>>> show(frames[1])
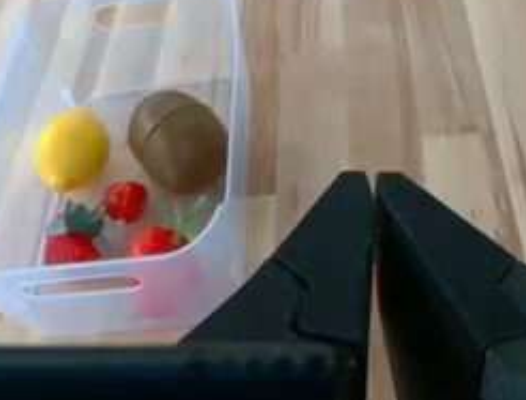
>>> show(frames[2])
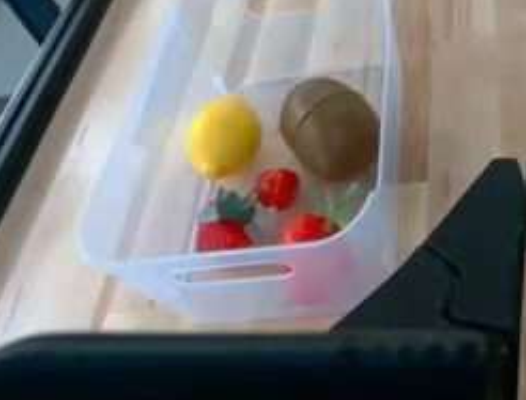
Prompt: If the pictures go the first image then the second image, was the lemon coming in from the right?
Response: No.

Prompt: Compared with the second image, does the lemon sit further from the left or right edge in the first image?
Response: Right.

